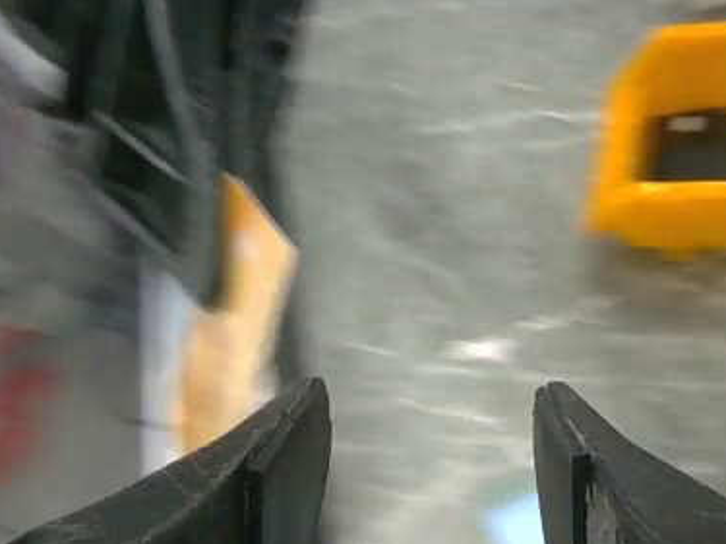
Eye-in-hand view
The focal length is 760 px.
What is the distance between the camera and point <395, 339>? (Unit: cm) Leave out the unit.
51.5
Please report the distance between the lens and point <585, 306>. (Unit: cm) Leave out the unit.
46.5
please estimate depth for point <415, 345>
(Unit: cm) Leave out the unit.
50.7
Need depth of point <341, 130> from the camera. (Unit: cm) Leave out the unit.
63.5
